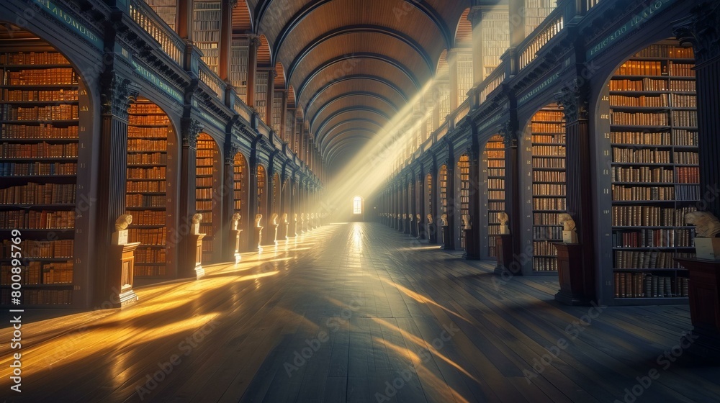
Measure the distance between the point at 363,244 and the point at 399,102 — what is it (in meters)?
13.0

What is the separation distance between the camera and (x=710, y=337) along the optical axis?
3285 mm

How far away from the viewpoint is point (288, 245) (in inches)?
566

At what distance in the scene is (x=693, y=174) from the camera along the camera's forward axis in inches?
217

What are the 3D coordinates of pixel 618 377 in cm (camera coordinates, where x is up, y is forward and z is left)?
(-135, 282, -199)

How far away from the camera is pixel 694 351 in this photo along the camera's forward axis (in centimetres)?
333

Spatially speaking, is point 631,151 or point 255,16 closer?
point 631,151

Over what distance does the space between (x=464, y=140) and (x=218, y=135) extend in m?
6.76

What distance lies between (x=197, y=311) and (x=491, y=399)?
12.4 ft

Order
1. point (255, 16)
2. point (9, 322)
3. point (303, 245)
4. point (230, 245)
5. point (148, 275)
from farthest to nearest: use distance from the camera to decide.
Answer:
point (303, 245), point (255, 16), point (230, 245), point (148, 275), point (9, 322)

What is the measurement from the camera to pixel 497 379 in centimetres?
276

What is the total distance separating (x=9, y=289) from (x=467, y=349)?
5915mm

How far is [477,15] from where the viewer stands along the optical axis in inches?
377

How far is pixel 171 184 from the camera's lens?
289 inches

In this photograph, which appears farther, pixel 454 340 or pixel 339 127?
pixel 339 127

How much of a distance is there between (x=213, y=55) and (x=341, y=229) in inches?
729

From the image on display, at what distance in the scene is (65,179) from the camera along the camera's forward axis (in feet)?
17.6

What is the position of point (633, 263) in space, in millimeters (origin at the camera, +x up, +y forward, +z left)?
(-881, 5242, -3910)

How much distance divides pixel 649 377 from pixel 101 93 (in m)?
6.95

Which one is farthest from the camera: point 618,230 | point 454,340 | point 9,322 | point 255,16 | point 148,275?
point 255,16

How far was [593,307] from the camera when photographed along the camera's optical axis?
5.05m

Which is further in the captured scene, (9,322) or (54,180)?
(54,180)

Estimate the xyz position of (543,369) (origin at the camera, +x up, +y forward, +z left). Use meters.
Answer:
(-1.36, 2.96, -1.48)
